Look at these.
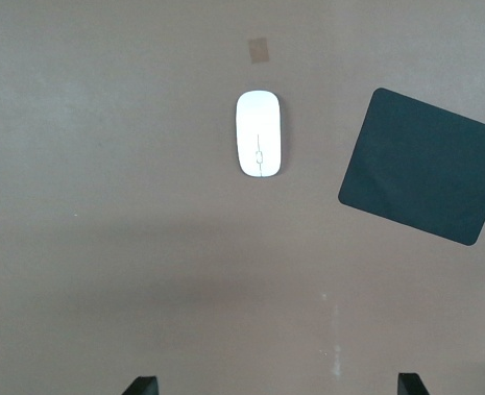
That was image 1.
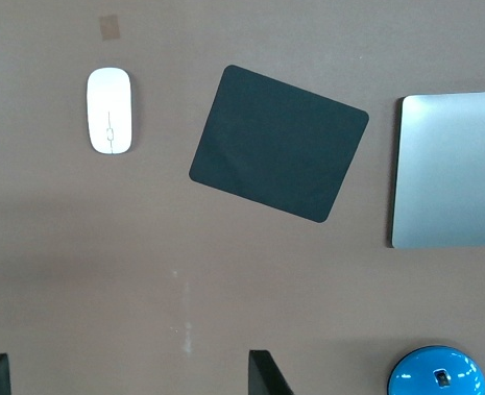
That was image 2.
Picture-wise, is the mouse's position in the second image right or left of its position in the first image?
Left.

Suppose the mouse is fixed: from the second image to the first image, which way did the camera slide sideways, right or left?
Left.

